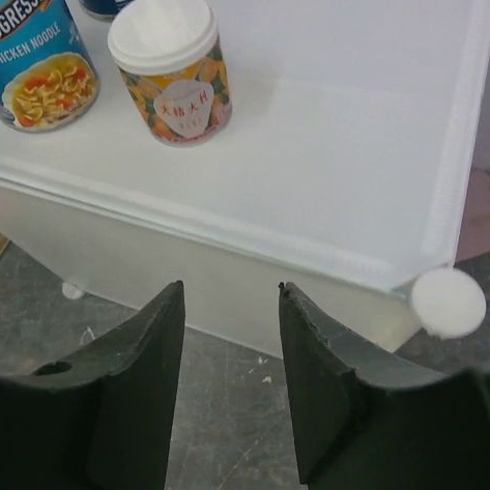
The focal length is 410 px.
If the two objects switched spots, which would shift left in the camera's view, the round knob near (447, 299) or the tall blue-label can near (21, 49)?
the round knob
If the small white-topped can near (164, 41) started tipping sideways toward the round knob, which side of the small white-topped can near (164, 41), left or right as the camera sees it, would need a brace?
right
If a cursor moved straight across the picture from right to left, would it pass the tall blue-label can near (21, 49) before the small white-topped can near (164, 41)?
no
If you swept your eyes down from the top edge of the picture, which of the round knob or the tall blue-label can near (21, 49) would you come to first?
the tall blue-label can
